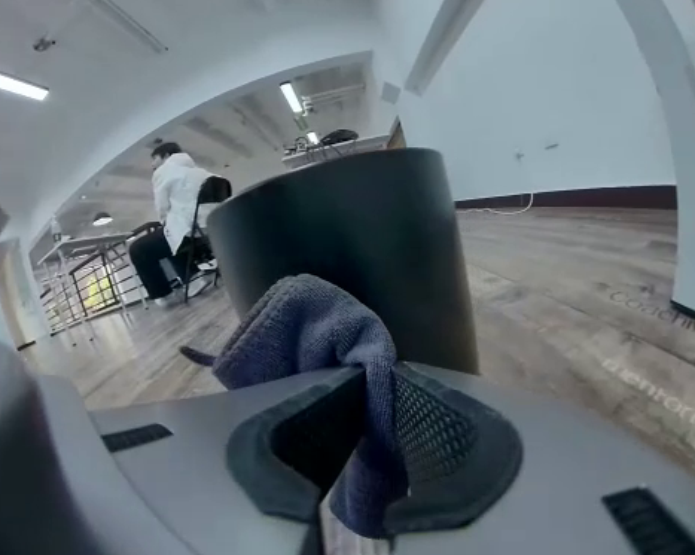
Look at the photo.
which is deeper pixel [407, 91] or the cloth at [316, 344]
pixel [407, 91]

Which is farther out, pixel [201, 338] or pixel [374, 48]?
pixel [374, 48]

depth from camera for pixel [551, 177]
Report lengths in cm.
82.4

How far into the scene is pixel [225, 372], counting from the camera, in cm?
11.3

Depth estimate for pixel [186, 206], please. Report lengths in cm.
131.0

